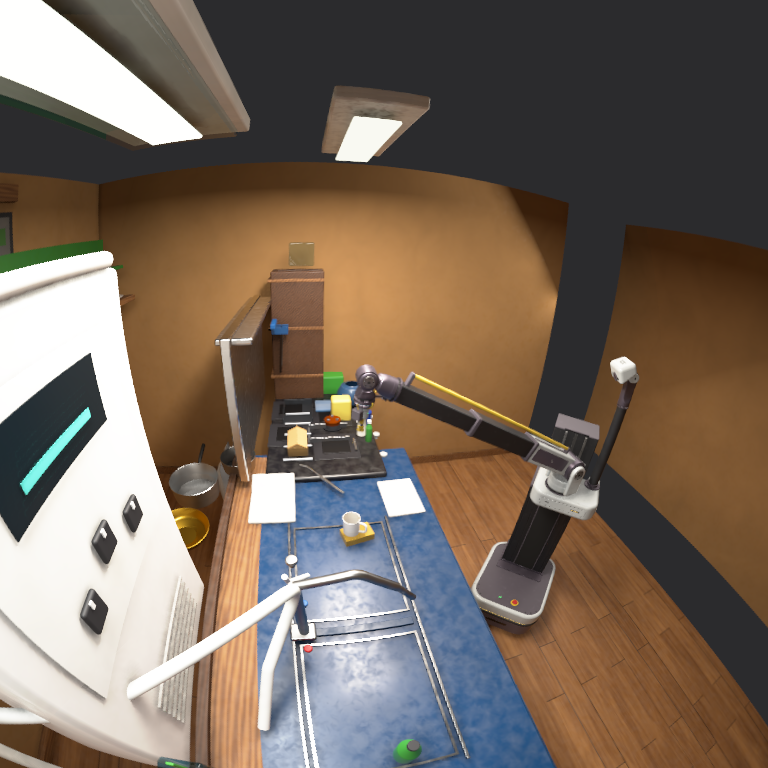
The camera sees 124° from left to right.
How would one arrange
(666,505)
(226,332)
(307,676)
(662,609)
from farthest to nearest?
(666,505), (662,609), (226,332), (307,676)

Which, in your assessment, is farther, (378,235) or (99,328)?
(378,235)

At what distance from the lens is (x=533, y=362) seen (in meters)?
3.29

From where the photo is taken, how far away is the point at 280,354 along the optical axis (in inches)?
89.92

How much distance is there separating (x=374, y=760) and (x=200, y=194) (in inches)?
123.91

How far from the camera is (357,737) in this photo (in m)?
0.65

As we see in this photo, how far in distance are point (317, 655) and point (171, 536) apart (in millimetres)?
604

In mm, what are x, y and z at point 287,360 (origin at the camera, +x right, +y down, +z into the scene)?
(-677, -165, 2421)

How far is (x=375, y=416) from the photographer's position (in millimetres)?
3151

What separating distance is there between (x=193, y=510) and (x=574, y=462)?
1.75 metres

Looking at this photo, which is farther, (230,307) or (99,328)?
(230,307)

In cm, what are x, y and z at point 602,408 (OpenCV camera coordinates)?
(255.5, 28.7, 360.1)

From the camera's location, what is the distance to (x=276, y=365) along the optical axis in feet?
7.93

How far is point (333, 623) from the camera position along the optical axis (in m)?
1.03

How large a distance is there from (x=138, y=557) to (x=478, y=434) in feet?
3.72

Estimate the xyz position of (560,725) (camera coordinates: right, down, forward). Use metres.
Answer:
(0.962, 1.862, 1.109)

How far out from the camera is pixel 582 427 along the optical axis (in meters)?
1.62

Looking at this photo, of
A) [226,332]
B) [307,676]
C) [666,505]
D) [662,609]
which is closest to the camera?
[307,676]

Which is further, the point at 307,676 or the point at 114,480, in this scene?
the point at 307,676

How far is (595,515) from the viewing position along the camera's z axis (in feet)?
8.95

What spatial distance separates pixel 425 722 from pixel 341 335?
2541 mm

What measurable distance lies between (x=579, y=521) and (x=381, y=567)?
90.15 inches

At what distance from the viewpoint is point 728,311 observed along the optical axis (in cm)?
193.1
